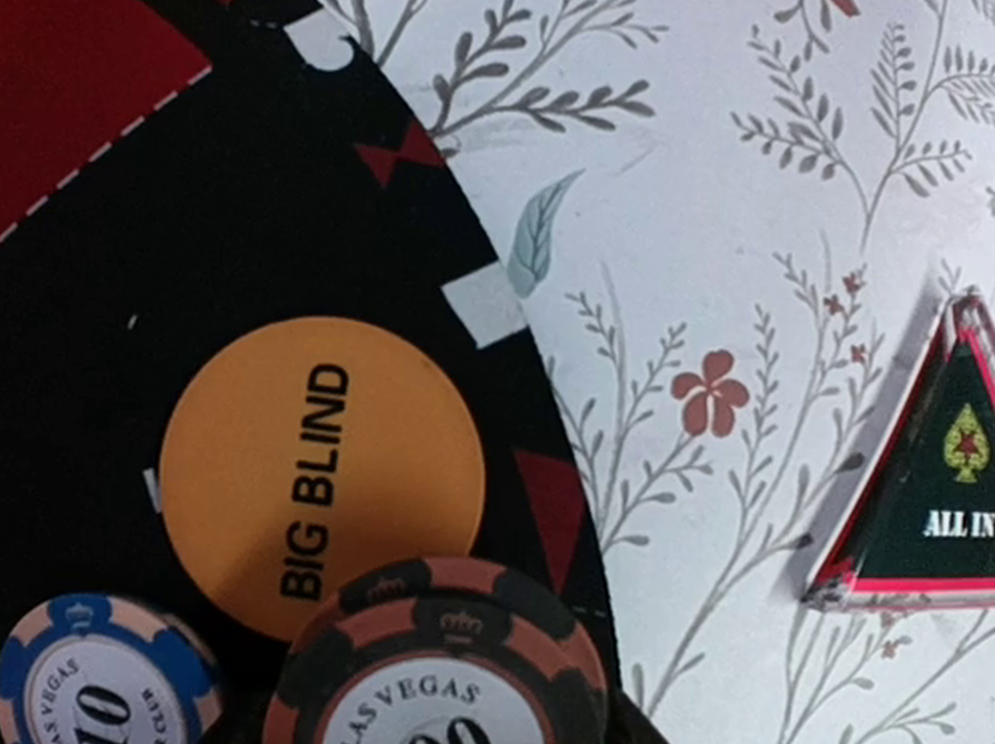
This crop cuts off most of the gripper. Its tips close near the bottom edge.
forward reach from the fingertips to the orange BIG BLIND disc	21 millimetres
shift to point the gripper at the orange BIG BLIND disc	Left by 16 millimetres, up by 34 millimetres
